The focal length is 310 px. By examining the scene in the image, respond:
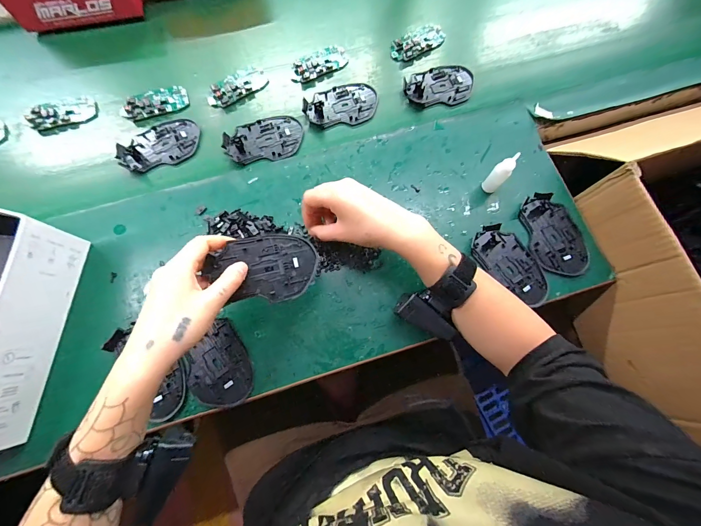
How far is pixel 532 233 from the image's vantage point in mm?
419

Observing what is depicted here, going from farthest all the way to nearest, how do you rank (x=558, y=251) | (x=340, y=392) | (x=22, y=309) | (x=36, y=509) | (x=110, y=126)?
1. (x=340, y=392)
2. (x=110, y=126)
3. (x=558, y=251)
4. (x=22, y=309)
5. (x=36, y=509)

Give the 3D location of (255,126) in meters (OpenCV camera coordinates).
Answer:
(-0.144, -0.206, 0.462)

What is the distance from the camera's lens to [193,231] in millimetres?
412

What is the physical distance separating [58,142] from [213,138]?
0.233 meters

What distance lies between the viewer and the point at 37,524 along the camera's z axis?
0.727 ft

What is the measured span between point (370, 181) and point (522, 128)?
25.0 centimetres

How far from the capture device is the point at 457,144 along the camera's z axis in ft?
1.492

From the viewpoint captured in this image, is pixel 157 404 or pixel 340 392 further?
pixel 340 392

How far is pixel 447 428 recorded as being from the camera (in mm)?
412

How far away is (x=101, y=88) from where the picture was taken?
480 mm

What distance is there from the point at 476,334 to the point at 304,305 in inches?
8.21

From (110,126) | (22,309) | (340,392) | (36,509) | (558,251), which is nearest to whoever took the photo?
(36,509)

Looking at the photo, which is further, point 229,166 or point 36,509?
point 229,166

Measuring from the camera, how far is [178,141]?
45.4 cm

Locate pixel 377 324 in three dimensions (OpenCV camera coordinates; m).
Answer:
(0.034, 0.078, 0.385)

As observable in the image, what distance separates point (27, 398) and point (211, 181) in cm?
32.4

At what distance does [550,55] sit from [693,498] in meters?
0.607

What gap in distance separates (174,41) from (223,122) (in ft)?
0.632

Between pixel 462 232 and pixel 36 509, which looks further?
pixel 462 232

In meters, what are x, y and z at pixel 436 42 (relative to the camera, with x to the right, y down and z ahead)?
(0.144, -0.369, 0.511)

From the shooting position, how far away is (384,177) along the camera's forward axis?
17.17 inches

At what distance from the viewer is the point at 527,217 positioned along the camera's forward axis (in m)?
0.426
